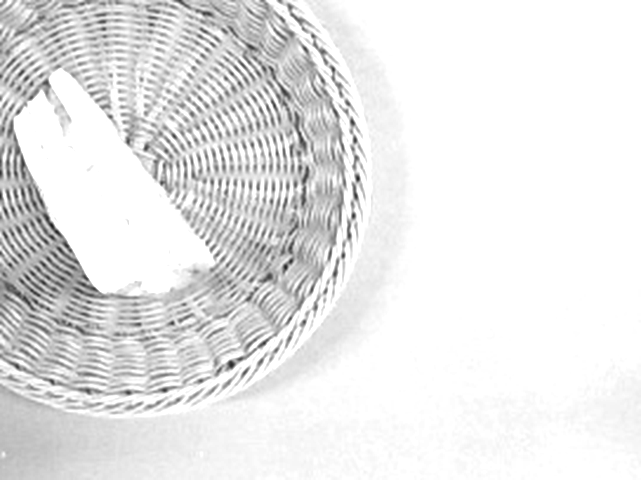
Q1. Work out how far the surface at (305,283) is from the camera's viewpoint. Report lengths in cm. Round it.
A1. 57 cm

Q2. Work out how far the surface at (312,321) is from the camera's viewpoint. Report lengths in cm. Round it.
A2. 56 cm

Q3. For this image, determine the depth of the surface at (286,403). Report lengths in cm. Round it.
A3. 62 cm

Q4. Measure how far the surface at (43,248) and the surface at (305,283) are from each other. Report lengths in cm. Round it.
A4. 17 cm

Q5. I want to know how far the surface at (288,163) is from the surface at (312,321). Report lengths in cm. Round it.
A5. 10 cm

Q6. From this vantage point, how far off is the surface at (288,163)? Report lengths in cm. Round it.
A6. 58 cm

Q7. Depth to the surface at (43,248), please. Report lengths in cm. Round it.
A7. 58 cm

